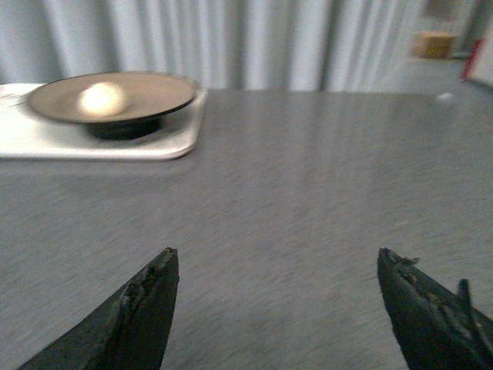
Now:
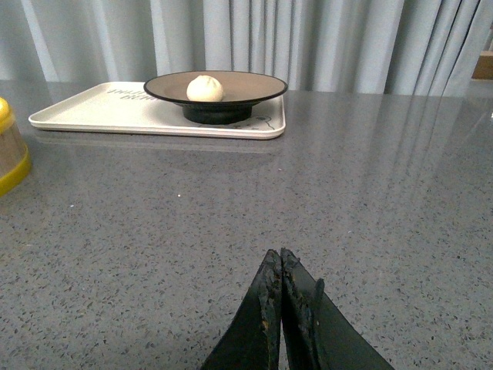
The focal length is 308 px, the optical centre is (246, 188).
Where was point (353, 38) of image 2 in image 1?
[282, 30]
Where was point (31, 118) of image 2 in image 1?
out of view
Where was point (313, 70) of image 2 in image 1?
[243, 66]
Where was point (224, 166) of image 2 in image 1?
[108, 203]
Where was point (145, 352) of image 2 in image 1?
out of view
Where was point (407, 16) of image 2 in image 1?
[337, 7]
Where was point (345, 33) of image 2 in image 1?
[272, 25]
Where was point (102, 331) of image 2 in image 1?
out of view
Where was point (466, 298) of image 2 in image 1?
out of view
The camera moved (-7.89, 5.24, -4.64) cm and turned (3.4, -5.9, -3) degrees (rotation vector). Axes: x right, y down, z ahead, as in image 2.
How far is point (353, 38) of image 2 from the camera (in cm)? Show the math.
Same point in image 1: (282, 30)
Lens distortion: small
Corrected for the turn = (282, 30) rotated by (-3.4, 5.9, 3) degrees = (321, 53)
Disparity in x = 321 - 353 = -32 px
Pixels from centre = 321 - 246 = 75 px
Depth = (focal length * move right - pixels from centre * move ahead) / disparity = (308 * (-7.89) - 75 * (-4.64)) / (-32) = (-2430.12 - (-348)) / (-32) = -2082.12 / (-32) = 65.1 cm
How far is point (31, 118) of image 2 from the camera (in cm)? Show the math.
Same point in image 1: out of view, so can't triangulate
Depth: about 44.3 cm
